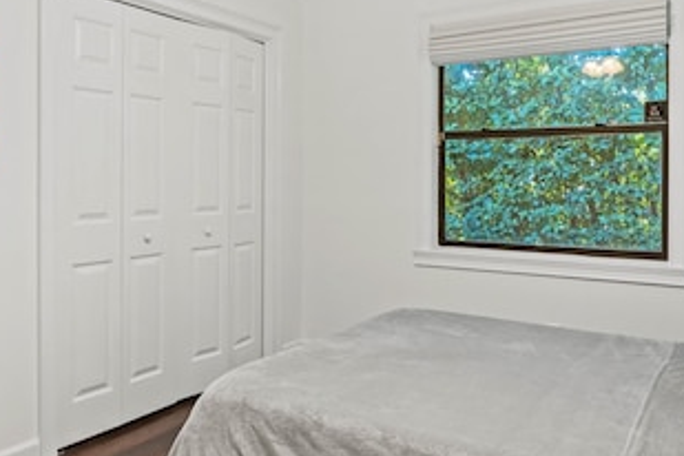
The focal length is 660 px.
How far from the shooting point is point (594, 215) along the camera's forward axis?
356 cm

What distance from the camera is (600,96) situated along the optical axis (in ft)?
11.4

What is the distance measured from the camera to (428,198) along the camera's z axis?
12.8 feet

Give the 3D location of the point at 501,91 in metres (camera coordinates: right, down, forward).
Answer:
(0.87, -0.76, 3.73)

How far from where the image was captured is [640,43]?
3.29 meters

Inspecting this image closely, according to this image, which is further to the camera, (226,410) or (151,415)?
(151,415)

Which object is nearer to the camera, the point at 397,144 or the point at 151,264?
the point at 151,264

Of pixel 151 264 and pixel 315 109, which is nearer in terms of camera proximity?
pixel 151 264

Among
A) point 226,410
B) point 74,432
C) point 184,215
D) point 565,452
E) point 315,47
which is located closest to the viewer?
point 565,452

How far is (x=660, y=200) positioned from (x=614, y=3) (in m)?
0.99

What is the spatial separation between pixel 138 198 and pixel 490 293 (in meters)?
1.95

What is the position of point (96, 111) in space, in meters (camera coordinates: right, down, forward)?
(-1.15, -0.54, 2.99)

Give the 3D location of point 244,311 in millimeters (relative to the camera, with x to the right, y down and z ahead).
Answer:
(-602, 497, 4022)

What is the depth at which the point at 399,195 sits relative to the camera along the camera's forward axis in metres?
3.97

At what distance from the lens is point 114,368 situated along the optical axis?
317 cm

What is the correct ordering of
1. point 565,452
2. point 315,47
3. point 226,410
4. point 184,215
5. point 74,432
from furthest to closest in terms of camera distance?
point 315,47, point 184,215, point 74,432, point 226,410, point 565,452

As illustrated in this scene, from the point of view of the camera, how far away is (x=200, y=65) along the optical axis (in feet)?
11.7

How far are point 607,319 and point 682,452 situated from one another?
183 centimetres

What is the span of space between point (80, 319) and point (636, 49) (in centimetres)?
298

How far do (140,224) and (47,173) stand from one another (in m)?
0.66

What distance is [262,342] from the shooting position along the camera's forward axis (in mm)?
4151

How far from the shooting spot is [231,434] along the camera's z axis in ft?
6.49

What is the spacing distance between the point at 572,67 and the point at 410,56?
2.91 ft
